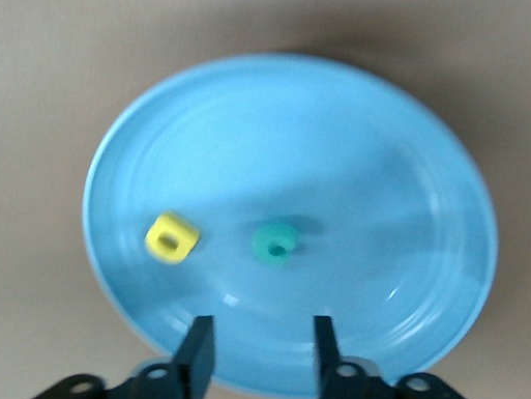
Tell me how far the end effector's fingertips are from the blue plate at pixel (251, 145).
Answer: approx. 3.3 in
